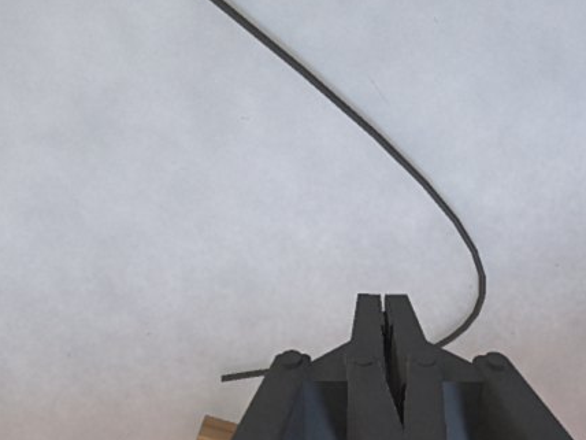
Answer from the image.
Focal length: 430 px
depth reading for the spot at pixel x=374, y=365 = 8.8 centimeters
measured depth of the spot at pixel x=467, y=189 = 28.3 centimeters
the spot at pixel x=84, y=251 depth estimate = 33.1 centimeters
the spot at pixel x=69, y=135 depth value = 30.0 centimeters
